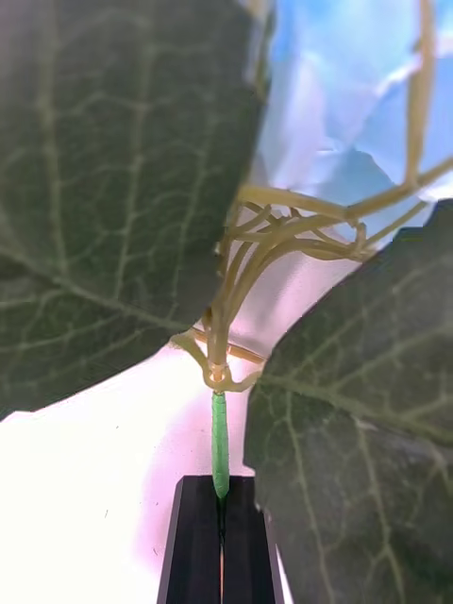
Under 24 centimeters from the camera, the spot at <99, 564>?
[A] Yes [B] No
A
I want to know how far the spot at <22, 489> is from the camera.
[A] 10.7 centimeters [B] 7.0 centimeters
A
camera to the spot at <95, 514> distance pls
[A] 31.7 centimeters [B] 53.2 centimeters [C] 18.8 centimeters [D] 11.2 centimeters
D
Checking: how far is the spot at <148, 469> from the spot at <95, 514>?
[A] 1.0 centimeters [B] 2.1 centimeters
B
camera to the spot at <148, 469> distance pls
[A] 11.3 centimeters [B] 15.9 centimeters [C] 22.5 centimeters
A
